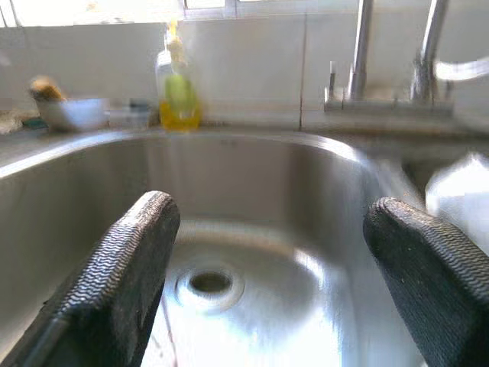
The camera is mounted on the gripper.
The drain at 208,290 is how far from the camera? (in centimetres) ~46.2 cm
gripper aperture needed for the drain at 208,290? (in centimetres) ~9.9 cm
